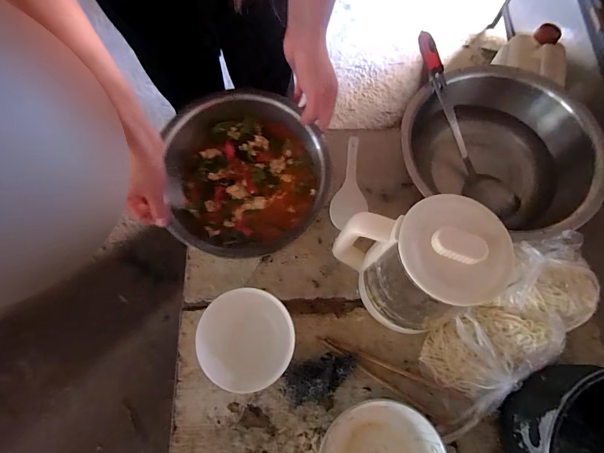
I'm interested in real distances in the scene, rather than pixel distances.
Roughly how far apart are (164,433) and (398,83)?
1.50 m

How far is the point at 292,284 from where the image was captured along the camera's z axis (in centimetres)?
58.1

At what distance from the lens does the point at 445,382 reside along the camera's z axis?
52.3 centimetres

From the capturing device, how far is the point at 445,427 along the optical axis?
0.51 m

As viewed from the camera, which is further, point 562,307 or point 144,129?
point 562,307

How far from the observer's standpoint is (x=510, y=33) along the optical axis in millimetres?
1340

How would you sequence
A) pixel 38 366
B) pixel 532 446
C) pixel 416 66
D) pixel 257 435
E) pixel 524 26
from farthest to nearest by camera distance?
pixel 416 66 > pixel 524 26 > pixel 38 366 > pixel 257 435 > pixel 532 446

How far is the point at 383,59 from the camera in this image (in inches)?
57.15

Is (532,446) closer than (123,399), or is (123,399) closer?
(532,446)

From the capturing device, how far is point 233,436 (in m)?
0.50

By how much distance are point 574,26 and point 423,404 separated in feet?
4.02

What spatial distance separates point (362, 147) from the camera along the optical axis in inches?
26.48

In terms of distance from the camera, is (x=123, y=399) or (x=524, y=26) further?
(x=524, y=26)

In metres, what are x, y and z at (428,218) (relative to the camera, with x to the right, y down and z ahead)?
(0.151, -0.009, 0.401)

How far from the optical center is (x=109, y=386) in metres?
1.01

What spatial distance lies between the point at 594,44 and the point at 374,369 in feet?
3.73

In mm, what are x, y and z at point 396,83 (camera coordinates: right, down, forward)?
(399, -607, 1423)

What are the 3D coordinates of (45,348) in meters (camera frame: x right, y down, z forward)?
(-0.814, 0.386, 1.066)

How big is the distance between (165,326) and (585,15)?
157.4 cm

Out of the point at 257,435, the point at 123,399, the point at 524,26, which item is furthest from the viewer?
the point at 524,26

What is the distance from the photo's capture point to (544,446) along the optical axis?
0.40m

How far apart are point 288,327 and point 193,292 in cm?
17.8

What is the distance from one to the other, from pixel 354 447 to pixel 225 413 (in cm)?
19.7
